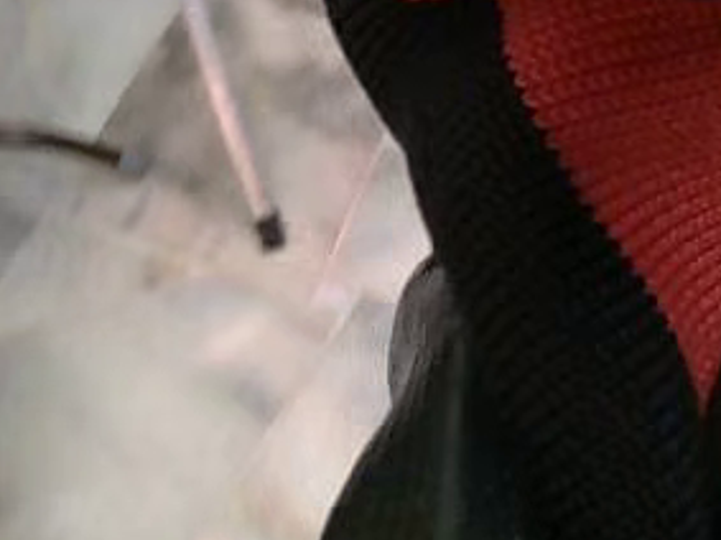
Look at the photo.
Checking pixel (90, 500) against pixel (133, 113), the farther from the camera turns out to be pixel (133, 113).
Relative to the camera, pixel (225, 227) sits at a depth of 1000mm.
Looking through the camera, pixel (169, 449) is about 877mm away.
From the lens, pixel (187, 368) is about 918mm away.
